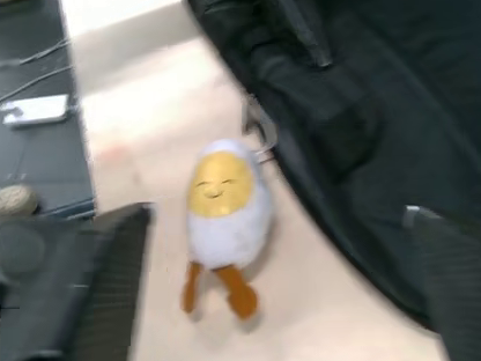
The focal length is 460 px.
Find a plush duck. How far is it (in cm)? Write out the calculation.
Position in the image: (230, 201)
Opposite edges: (188, 223), (268, 233)
Span in pixels = sqrt((268 - 188)^2 + (233 - 223)^2) = 81 px
Physical span: about 5.0 cm
Depth = focal length * physical span / span in pixels = 460 * 5.0 / 81 = 28.4 cm
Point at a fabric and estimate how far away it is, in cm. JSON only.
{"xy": [461, 103], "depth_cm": 31.8}
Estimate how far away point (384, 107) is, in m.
0.31
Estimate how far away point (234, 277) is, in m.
0.27
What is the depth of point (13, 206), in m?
1.11
